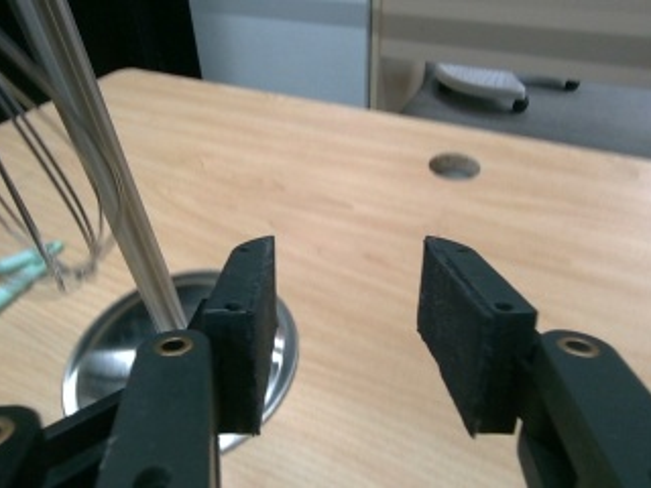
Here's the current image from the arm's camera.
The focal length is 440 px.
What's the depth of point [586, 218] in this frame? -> about 0.368 metres
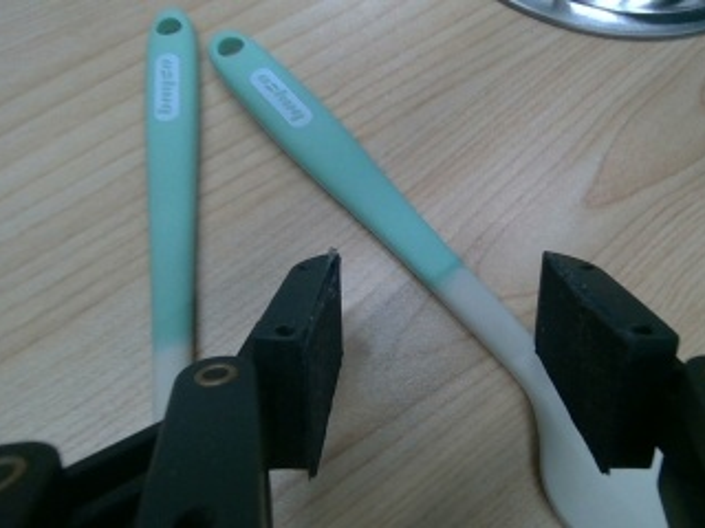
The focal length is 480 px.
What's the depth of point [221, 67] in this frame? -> about 0.144 metres
